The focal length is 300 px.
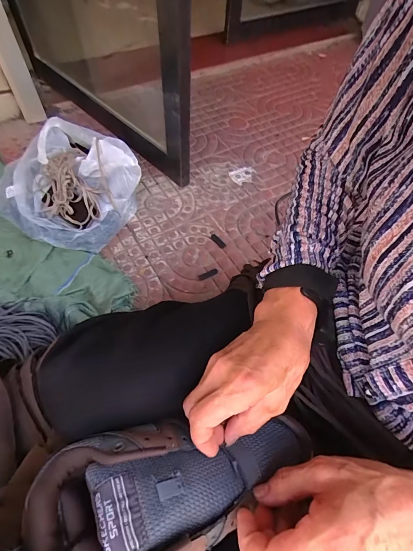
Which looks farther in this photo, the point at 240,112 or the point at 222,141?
the point at 240,112

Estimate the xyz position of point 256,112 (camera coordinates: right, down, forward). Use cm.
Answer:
(24.0, -77.5, 143.4)

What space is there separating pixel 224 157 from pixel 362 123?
3.280ft

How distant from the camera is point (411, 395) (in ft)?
0.782

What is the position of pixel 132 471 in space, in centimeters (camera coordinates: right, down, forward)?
(-5.2, 13.6, 21.0)

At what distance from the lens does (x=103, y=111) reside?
1039mm

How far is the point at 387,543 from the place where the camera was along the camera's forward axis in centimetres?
17.9

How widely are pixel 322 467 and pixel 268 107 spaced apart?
1593 mm

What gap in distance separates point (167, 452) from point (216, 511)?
0.052 meters

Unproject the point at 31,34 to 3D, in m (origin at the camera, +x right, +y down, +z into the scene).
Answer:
(-0.712, -0.981, 1.232)

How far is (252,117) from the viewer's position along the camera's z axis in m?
1.402

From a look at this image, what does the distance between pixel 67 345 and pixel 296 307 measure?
21.4 cm

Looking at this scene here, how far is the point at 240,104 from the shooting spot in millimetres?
1452

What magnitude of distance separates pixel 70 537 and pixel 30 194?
885 millimetres

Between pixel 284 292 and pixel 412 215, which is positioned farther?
pixel 284 292

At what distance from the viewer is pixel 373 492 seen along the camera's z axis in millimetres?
191

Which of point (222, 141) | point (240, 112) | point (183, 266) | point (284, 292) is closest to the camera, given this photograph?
point (284, 292)

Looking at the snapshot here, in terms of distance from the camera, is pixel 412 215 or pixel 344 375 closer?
pixel 412 215

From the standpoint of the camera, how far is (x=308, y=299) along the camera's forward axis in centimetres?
25.7

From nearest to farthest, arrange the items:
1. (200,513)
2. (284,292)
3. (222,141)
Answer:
(200,513)
(284,292)
(222,141)

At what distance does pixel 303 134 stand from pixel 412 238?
1.348 meters

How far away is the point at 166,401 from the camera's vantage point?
266 millimetres

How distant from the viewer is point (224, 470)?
0.237 meters
